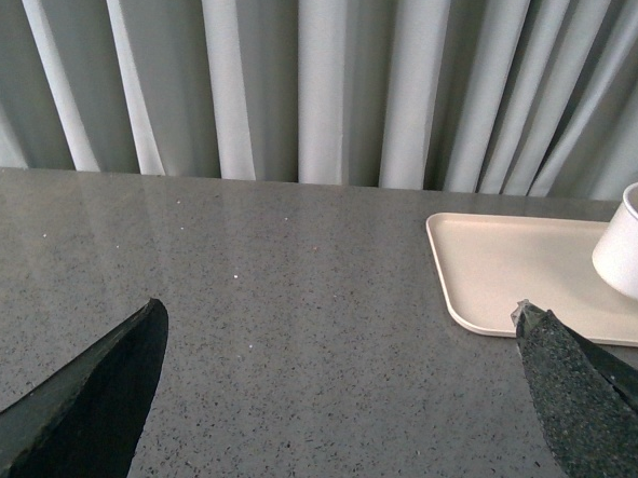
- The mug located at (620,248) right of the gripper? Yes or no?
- yes
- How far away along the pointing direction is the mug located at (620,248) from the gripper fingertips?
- 0.262 meters
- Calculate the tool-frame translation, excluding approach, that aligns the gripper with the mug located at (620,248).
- right: 0.297 meters, then down: 0.153 meters
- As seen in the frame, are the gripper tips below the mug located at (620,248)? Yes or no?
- yes
